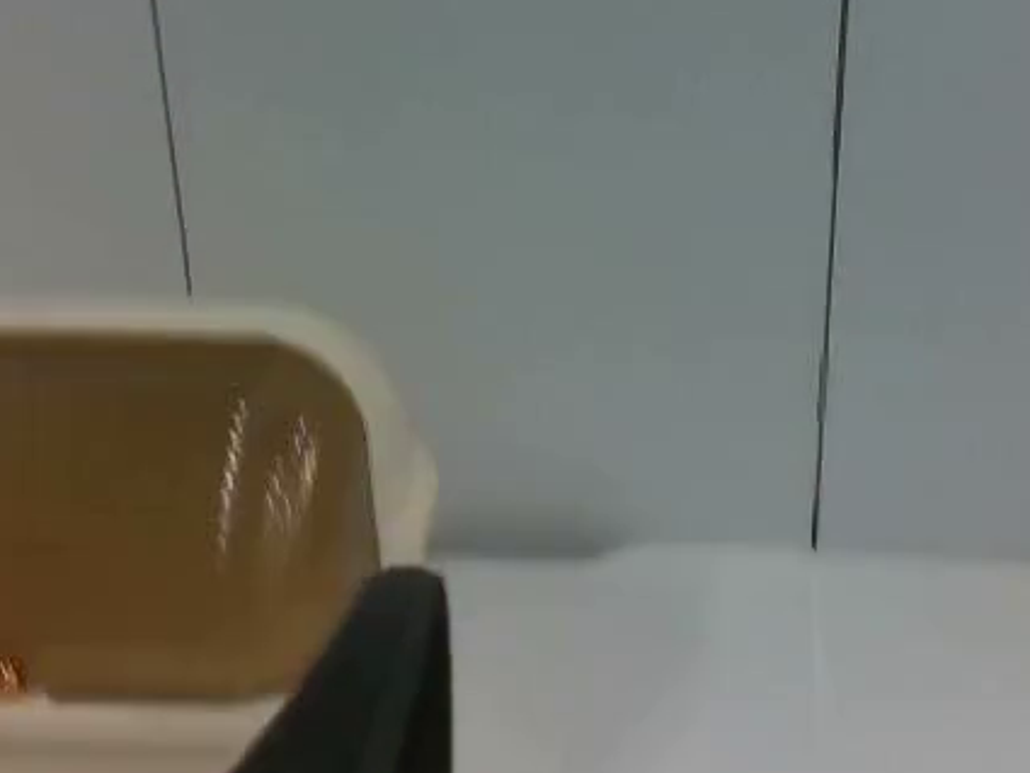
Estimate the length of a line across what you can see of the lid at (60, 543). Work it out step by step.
True span ≈ 16.4 cm
Edges: (60, 330), (60, 699)
Span in pixels = 699 − 330 = 369 px
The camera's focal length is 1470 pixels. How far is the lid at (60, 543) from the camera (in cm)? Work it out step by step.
Distance = focal length × true span ÷ span in pixels = 1470 × 16.4 ÷ 369 = 65.3 cm
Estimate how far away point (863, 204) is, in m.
0.84
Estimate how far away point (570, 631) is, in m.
0.86
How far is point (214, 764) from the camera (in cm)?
61.5
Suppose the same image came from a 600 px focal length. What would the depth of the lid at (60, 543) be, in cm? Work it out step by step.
Distance = focal length × true span ÷ span in pixels = 600 × 16.4 ÷ 369 = 26.7 cm
